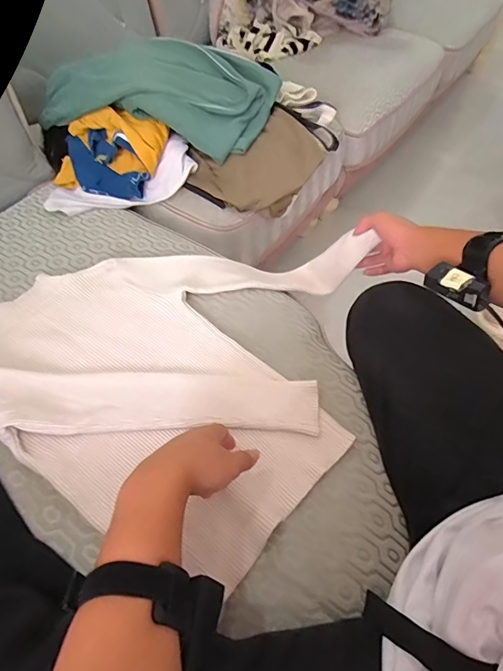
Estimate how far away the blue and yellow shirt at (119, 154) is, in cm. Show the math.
Edges: (66, 129), (163, 153)
Real size ≈ 20.0 cm
Apparent size = √((163 − 66)² + (153 − 129)²) = 100 px
Focal length ≈ 410 px
Depth = focal length × real size ÷ apparent size = 410 × 20.0 ÷ 100 = 82.0 cm
